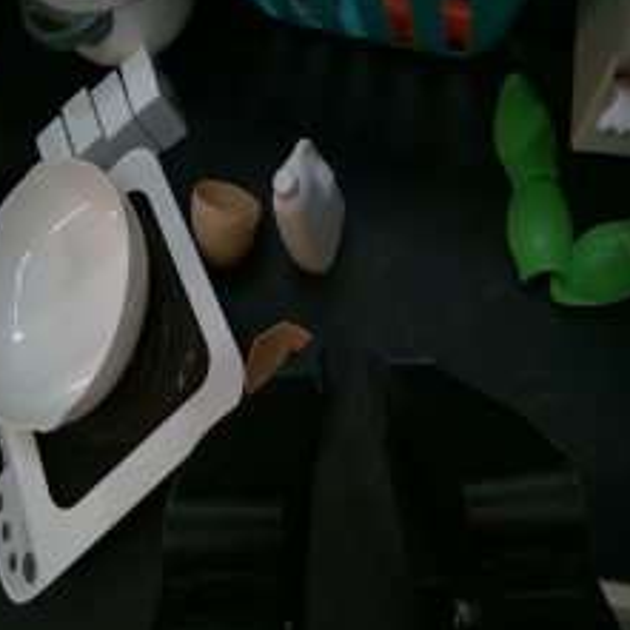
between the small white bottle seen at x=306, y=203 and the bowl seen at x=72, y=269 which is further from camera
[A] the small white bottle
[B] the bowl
[B]
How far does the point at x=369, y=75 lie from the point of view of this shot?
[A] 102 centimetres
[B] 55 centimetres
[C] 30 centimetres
[C]
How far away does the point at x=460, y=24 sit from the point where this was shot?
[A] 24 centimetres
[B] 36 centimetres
[A]
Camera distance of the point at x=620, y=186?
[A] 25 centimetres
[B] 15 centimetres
[A]
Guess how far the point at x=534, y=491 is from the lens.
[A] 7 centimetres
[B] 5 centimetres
[A]
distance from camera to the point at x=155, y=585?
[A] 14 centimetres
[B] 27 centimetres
[B]
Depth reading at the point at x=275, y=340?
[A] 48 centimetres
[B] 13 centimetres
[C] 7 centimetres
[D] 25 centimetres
[D]
